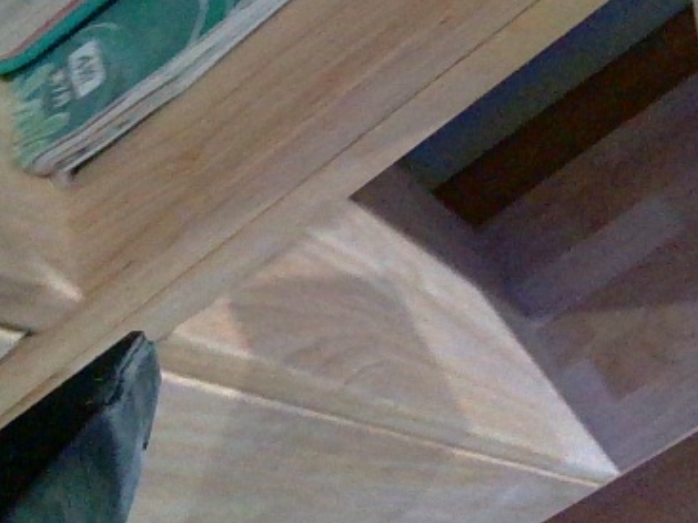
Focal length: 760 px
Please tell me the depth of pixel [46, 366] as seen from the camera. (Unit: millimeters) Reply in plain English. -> Measured from the camera, pixel [46, 366] is 225 mm away.
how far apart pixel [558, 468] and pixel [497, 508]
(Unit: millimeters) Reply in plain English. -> distance from pixel [558, 468] to pixel [497, 508] is roughly 58 mm
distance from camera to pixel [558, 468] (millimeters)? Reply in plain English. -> Relative to the camera, pixel [558, 468] sits at a depth of 572 mm.
